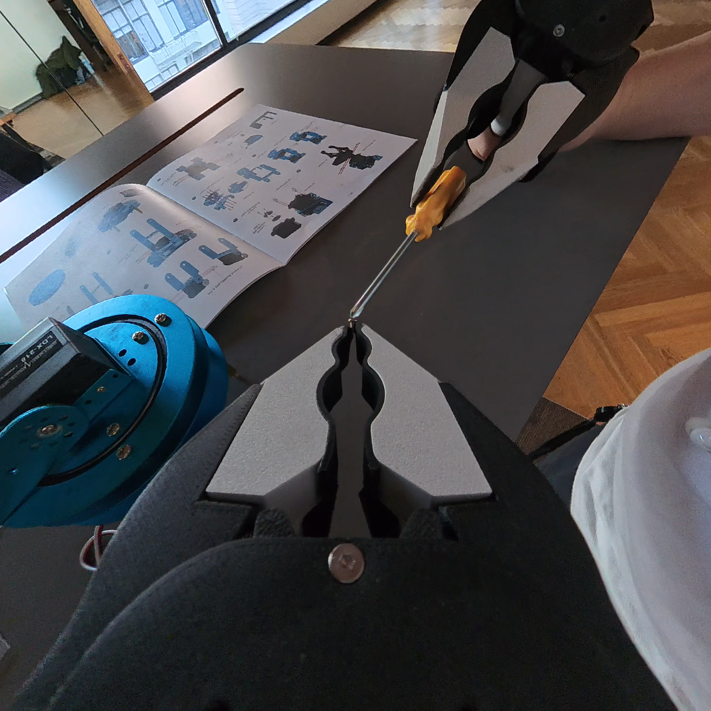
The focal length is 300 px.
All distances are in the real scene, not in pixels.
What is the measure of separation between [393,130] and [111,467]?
0.405 m

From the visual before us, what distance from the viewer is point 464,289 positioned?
22.5cm

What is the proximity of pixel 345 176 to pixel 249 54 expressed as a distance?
0.491 meters

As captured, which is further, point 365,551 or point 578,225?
point 578,225

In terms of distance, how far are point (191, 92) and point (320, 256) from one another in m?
0.530

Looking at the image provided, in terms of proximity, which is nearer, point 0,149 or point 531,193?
point 531,193

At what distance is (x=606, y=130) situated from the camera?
0.253m

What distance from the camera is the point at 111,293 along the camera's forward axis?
29.3 cm

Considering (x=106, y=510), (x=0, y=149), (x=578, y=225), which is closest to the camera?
(x=106, y=510)

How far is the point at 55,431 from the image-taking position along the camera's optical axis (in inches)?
4.86

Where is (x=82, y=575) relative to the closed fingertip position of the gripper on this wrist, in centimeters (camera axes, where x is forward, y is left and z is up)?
(2.7, 16.5, -14.7)

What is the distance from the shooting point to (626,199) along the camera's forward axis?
234 mm

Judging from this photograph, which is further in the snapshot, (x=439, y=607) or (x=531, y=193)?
(x=531, y=193)

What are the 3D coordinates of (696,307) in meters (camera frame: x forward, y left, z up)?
(1.254, -1.434, 0.203)

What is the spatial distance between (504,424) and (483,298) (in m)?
0.093

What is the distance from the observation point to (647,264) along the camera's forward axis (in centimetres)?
138.9

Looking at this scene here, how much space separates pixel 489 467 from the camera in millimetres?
70

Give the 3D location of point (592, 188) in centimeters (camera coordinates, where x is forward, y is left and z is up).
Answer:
(24.6, -19.6, 13.8)

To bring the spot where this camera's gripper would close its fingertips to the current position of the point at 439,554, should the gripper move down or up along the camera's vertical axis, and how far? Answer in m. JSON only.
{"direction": "down", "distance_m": 0.048}

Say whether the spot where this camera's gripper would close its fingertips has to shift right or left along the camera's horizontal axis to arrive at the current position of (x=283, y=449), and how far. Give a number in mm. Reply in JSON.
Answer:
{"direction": "left", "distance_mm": 18}

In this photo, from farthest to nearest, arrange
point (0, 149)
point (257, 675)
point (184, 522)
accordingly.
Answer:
1. point (0, 149)
2. point (184, 522)
3. point (257, 675)

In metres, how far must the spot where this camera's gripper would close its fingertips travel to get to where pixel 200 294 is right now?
0.178

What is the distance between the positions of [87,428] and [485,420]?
6.63 inches

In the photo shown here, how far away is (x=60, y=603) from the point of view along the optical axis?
175 mm

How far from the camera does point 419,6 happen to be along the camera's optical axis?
3.448 metres

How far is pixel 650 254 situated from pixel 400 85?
5.513 feet

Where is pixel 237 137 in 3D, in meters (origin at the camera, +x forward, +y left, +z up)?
(0.412, 0.164, 0.301)
